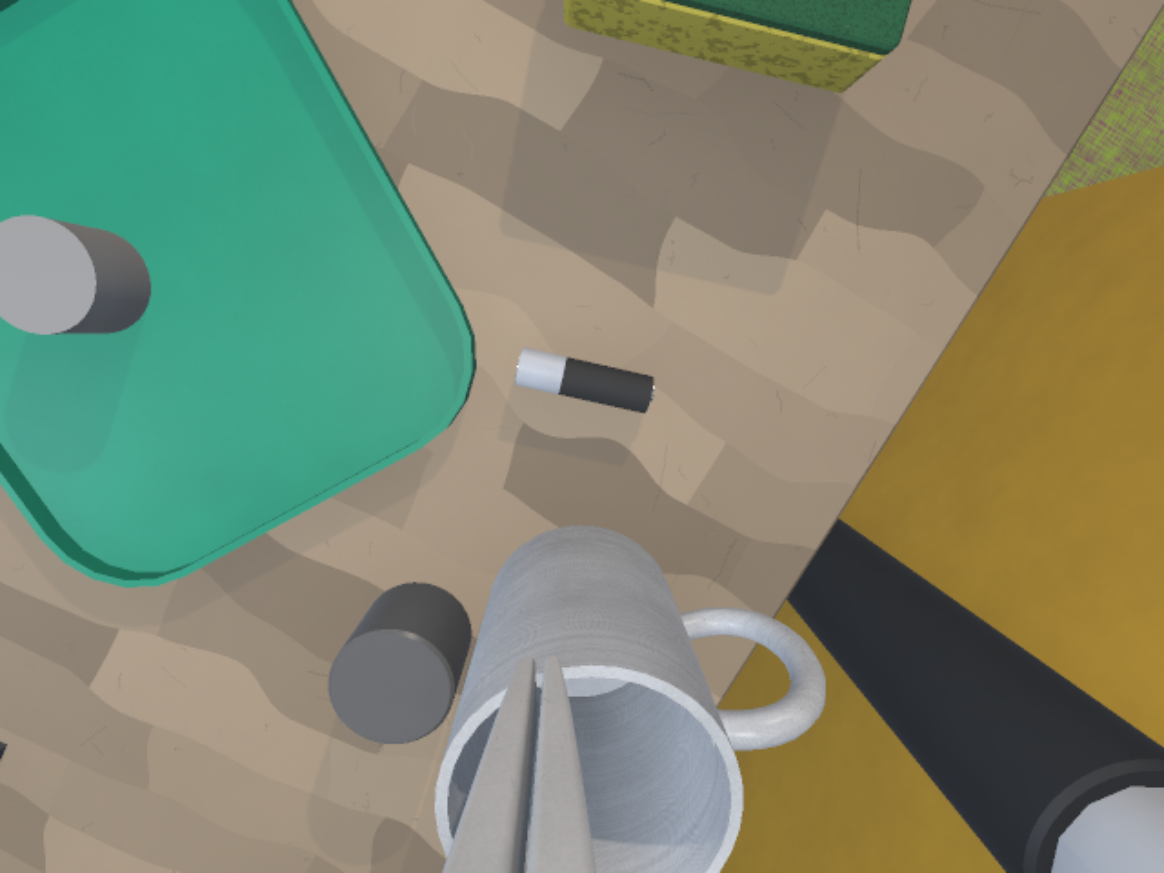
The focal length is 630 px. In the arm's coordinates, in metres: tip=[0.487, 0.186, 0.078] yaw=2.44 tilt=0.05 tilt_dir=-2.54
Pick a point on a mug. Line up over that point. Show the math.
Mug: at (622, 726)
Where the gripper would land: (541, 685)
Error right in the image ≈ 0.025 m
Error up in the image ≈ -0.064 m
Image right, in the arm's axes = (cos(yaw), sin(yaw)) = (cos(2.44), sin(2.44)) = (-0.764, 0.645)
Image up, in the arm's axes = (-sin(yaw), cos(yaw)) = (-0.645, -0.764)
Move = error right × image right + error up × image up = 0.025 × (-0.764, 0.645) + (-0.064) × (-0.645, -0.764) = (0.022, 0.065) m
Target = tip + move = (0.487, 0.186) + (0.022, 0.065) = (0.509, 0.251) m
Length of the move = √(0.022² + 0.065²) = 0.069 m
Lined up before moving (within 0.02 m)? 0.069 ≥ 0.02, so no
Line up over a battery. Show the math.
Battery: at (584, 381)
Where the gripper would land: (541, 685)
Error right in the image ≈ 0.014 m
Error up in the image ≈ 0.064 m
Image right, in the arm's axes = (cos(yaw), sin(yaw)) = (cos(2.44), sin(2.44)) = (-0.764, 0.645)
Image up, in the arm's axes = (-sin(yaw), cos(yaw)) = (-0.645, -0.764)
Move = error right × image right + error up × image up = 0.014 × (-0.764, 0.645) + 0.064 × (-0.645, -0.764) = (-0.052, -0.040) m
Target = tip + move = (0.487, 0.186) + (-0.052, -0.040) = (0.435, 0.146) m
Length of the move = √((-0.052)² + (-0.040)²) = 0.066 m
Lined up before moving (within 0.02 m)? 0.066 ≥ 0.02, so no
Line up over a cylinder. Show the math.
Cylinder: at (402, 664)
Where the gripper would land: (541, 685)
Error right in the image ≈ -0.051 m
Error up in the image ≈ -0.029 m (as if seen from straight overhead; perspective puts the point's pixel above the landing spot)
Image right, in the arm's axes = (cos(yaw), sin(yaw)) = (cos(2.44), sin(2.44)) = (-0.764, 0.645)
Image up, in the arm's axes = (-sin(yaw), cos(yaw)) = (-0.645, -0.764)
Move = error right × image right + error up × image up = -0.051 × (-0.764, 0.645) + (-0.029) × (-0.645, -0.764) = (0.058, -0.011) m
Target = tip + move = (0.487, 0.186) + (0.058, -0.011) = (0.545, 0.175) m
Length of the move = √(0.058² + (-0.011)²) = 0.059 m
Lined up before moving (within 0.02 m)? 0.059 ≥ 0.02, so no
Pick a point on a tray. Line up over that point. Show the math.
Tray: at (248, 275)
Where the gripper would land: (541, 685)
Error right in the image ≈ -0.108 m
Error up in the image ≈ 0.104 m
Image right, in the arm's axes = (cos(yaw), sin(yaw)) = (cos(2.44), sin(2.44)) = (-0.764, 0.645)
Image up, in the arm's axes = (-sin(yaw), cos(yaw)) = (-0.645, -0.764)
Move = error right × image right + error up × image up = -0.108 × (-0.764, 0.645) + 0.104 × (-0.645, -0.764) = (0.015, -0.149) m
Target = tip + move = (0.487, 0.186) + (0.015, -0.149) = (0.502, 0.037) m
Length of the move = √(0.015² + (-0.149)²) = 0.150 m
Lined up before moving (within 0.02 m)? 0.150 ≥ 0.02, so no
